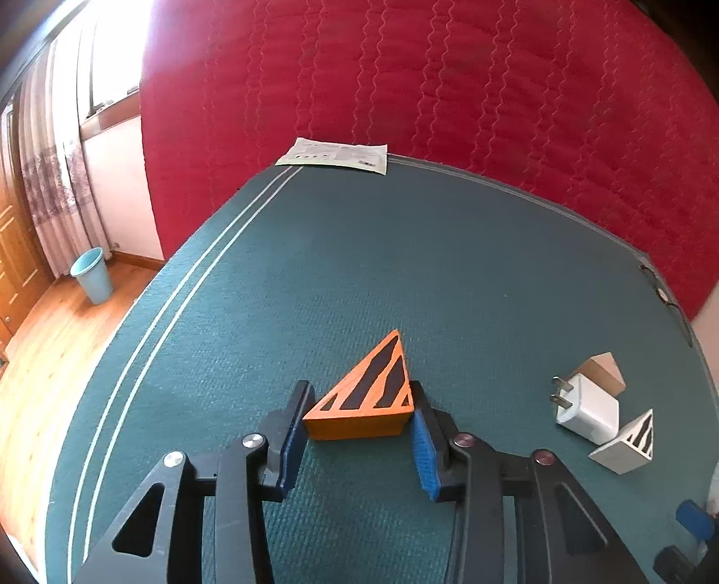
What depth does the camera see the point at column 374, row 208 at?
25.5 centimetres
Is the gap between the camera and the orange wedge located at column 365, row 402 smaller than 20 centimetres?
Yes
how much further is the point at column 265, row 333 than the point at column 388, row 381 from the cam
4.3 centimetres
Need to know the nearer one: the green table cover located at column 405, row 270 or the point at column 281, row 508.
The point at column 281, row 508
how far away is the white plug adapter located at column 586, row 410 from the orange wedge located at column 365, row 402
12.4 centimetres
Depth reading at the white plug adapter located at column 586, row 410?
10.7 centimetres
